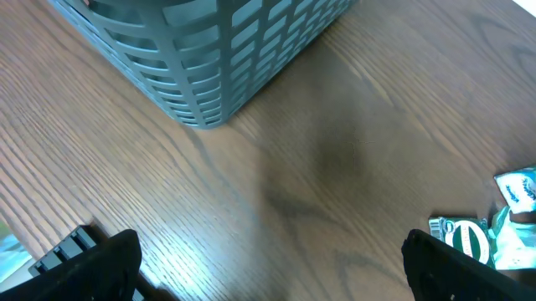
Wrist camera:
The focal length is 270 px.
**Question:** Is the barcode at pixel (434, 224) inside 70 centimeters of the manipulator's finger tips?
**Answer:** yep

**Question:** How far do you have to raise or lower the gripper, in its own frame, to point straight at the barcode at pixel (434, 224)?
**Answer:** 15.9 centimeters down

